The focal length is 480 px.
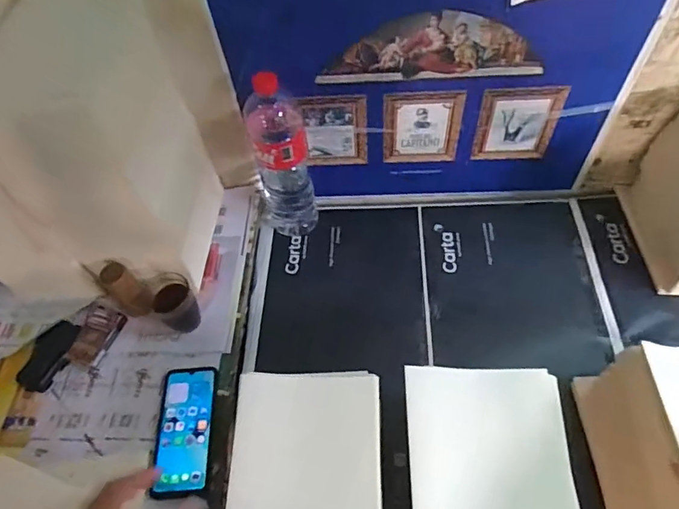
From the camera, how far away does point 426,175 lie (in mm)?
883

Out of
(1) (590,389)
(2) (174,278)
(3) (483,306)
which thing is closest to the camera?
(1) (590,389)

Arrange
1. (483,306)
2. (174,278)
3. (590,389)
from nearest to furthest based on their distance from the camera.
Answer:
(590,389), (174,278), (483,306)

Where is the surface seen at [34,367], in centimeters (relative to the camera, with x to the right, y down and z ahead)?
(-48.5, 17.9, 76.0)

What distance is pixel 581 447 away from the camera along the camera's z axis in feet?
2.18

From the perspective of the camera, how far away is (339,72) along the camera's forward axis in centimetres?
72.5

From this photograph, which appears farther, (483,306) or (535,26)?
(483,306)

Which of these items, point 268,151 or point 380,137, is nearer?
point 268,151

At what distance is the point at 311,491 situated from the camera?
52.3cm

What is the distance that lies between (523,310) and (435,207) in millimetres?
258

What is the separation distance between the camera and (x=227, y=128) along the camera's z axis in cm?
89.2

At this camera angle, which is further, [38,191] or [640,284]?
[640,284]

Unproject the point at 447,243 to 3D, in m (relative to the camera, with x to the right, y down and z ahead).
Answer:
(0.198, -0.019, 0.882)

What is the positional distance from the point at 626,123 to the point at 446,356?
48.5cm

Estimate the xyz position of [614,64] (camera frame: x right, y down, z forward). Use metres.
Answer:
(0.419, -0.290, 0.730)

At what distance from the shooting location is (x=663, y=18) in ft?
2.10

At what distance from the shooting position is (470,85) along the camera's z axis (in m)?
0.74

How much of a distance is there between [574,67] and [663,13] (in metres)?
0.13

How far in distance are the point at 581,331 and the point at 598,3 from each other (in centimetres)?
49.4

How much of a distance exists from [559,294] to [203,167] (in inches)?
26.19

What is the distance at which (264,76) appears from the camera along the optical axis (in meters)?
0.67

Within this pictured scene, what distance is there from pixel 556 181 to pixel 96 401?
883 millimetres

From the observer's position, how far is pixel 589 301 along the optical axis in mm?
790
